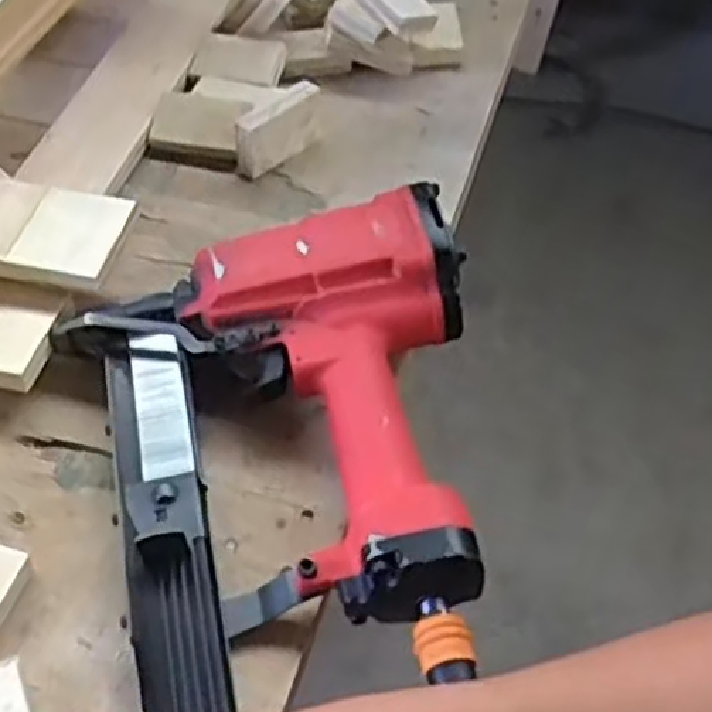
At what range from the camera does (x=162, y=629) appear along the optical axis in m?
0.460

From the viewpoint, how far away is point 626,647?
0.386m

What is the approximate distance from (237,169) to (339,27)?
6.24 inches

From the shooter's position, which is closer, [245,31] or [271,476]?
[271,476]

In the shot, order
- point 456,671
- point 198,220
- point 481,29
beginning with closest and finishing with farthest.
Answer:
point 456,671
point 198,220
point 481,29

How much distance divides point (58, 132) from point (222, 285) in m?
0.269

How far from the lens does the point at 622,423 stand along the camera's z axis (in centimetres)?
148.0

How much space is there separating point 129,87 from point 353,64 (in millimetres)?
184

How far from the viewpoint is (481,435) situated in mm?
1454

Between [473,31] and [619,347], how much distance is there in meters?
0.741

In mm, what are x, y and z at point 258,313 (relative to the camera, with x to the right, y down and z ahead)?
(-57, -24, 572)

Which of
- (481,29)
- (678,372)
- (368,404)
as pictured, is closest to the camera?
(368,404)

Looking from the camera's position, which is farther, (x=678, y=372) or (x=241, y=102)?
(x=678, y=372)

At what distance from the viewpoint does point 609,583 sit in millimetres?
1210

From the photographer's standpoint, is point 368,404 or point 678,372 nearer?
point 368,404

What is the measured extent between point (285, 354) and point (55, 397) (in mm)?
146

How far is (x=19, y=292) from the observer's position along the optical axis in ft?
2.035

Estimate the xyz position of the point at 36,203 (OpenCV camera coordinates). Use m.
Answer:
(-0.204, -0.096, 0.631)

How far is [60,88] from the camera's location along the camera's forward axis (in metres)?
0.856

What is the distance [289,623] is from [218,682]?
0.053m

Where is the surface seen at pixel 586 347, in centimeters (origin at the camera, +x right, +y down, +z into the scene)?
(34.3, -0.9, 150.8)

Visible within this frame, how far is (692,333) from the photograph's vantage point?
4.883 ft

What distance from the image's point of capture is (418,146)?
0.756 meters
